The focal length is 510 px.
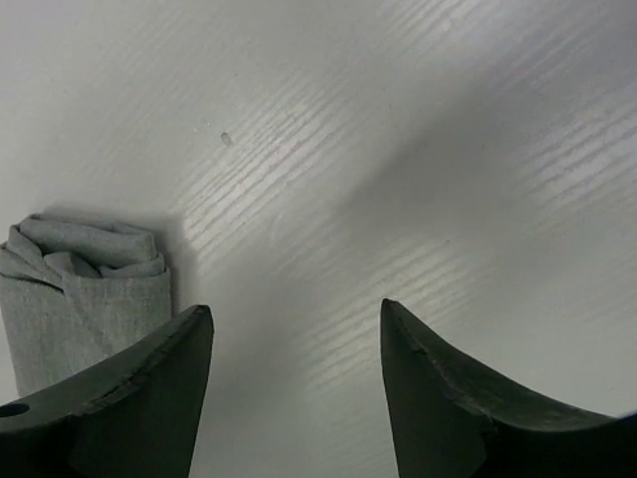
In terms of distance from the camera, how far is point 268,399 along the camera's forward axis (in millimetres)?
246

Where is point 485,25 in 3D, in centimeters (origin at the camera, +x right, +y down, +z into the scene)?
(5.7, -7.3, 17.5)

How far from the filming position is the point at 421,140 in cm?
19.2

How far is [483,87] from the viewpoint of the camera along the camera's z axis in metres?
0.18

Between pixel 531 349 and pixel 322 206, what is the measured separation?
10.3 cm

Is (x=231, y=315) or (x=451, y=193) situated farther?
(x=231, y=315)

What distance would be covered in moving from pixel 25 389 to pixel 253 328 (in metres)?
0.13

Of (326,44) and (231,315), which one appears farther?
(231,315)

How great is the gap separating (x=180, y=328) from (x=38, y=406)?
45 millimetres

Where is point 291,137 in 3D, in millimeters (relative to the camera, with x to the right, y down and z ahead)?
(-11, -40, 203)

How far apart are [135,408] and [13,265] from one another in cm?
18.3

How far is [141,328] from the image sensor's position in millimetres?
222

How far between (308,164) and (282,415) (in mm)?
124

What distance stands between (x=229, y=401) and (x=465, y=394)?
19.3 cm

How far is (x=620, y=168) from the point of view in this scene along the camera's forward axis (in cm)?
17.9

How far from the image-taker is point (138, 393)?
0.09 meters

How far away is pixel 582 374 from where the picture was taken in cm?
20.6

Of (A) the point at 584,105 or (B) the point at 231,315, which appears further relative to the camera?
(B) the point at 231,315

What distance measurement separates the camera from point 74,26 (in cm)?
20.9

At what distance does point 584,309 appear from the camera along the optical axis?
19.7 centimetres

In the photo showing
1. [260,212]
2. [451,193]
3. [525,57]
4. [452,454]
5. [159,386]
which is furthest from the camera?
[260,212]

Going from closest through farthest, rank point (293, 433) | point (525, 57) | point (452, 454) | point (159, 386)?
1. point (452, 454)
2. point (159, 386)
3. point (525, 57)
4. point (293, 433)

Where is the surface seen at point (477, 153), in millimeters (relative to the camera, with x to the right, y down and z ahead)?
(58, -31, 188)
